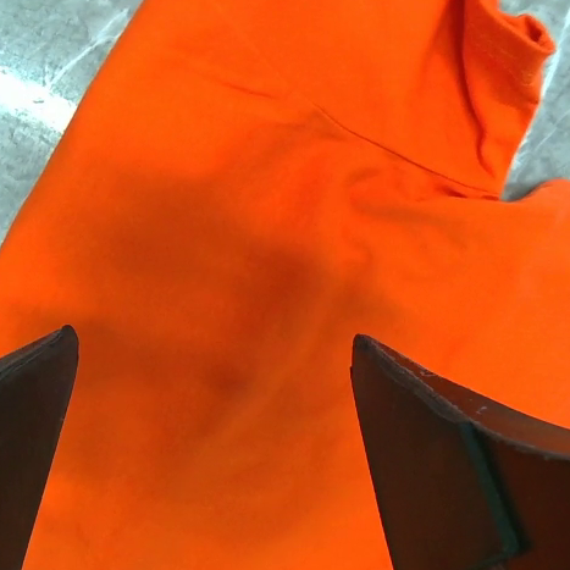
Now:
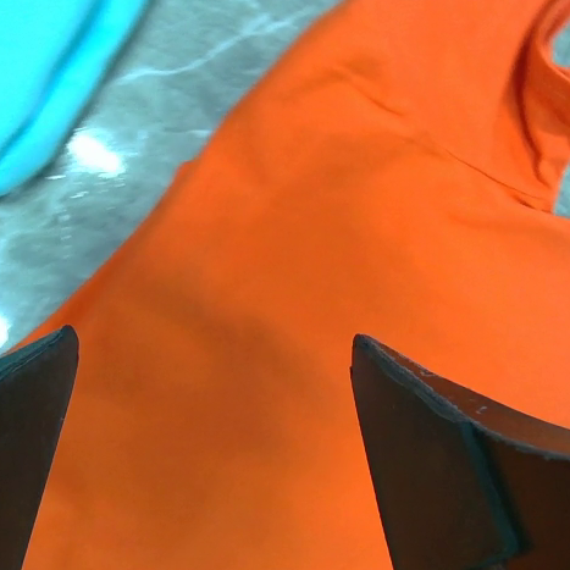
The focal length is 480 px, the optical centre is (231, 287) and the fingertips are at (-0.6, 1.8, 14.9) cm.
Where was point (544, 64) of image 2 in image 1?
[485, 12]
